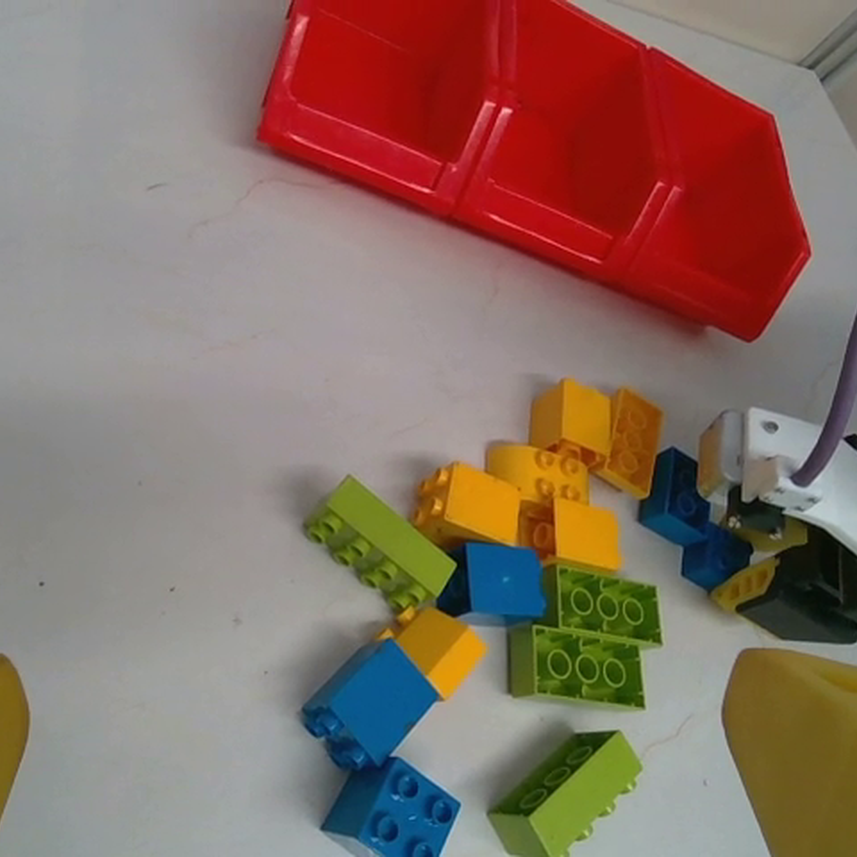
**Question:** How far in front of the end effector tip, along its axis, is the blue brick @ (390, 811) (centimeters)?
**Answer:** 9.8 centimeters

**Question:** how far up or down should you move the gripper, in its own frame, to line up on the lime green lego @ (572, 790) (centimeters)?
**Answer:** 19.2 centimeters down

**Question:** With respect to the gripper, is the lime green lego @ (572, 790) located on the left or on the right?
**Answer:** Right

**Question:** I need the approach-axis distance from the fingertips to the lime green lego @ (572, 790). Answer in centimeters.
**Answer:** 12.9 centimeters

